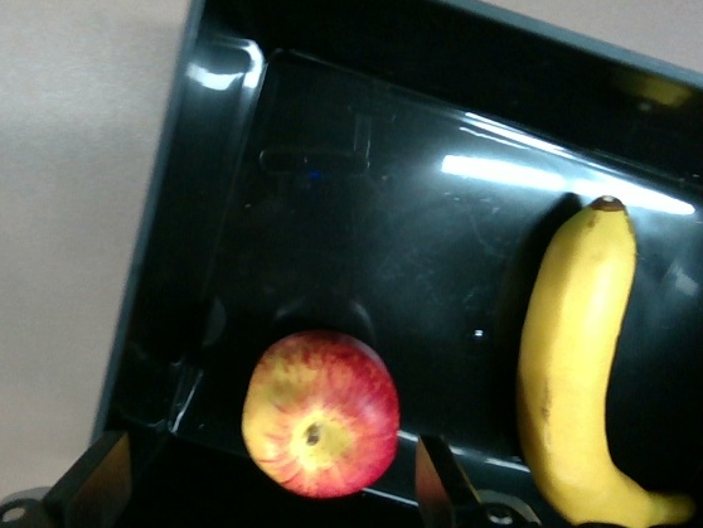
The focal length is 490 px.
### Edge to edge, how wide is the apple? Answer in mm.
68 millimetres

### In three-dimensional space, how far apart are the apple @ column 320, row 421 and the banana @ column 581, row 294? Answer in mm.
131 millimetres

